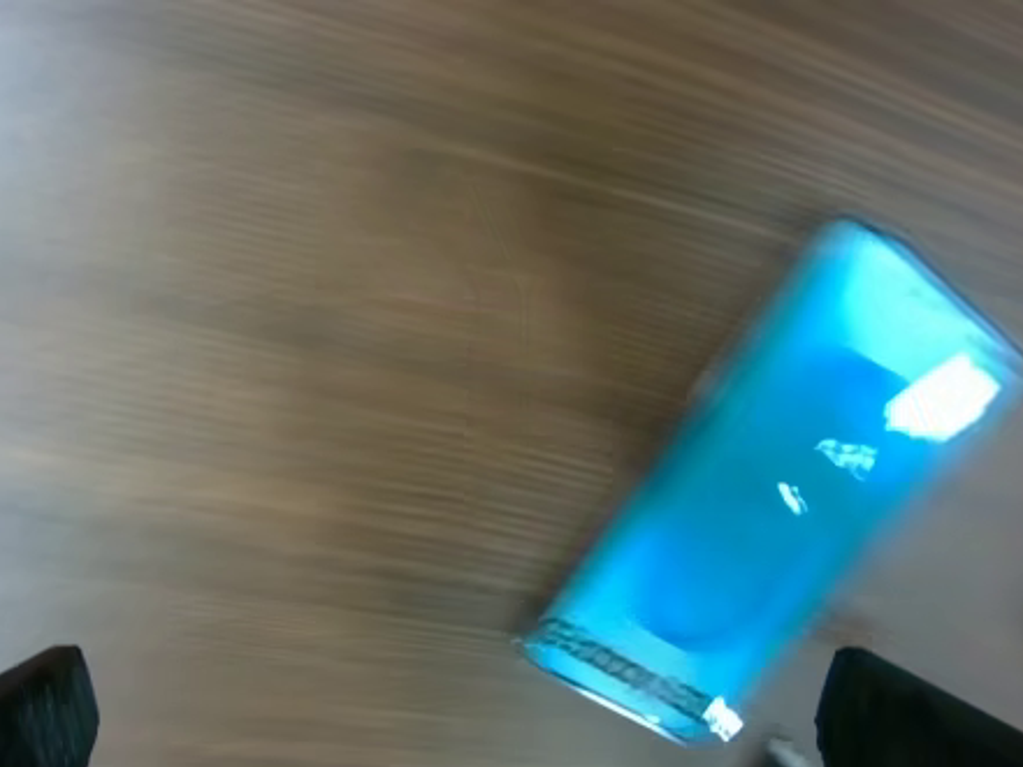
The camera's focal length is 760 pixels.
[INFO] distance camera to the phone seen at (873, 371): 20.1 centimeters
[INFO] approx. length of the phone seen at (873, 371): 15.2 centimeters
